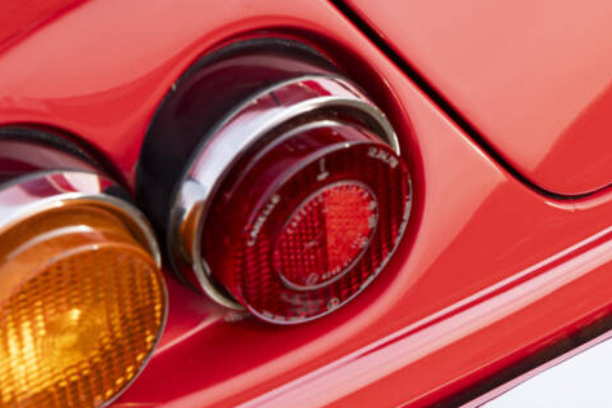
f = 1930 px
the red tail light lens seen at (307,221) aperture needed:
9.4 centimetres
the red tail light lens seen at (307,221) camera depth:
83.0 centimetres
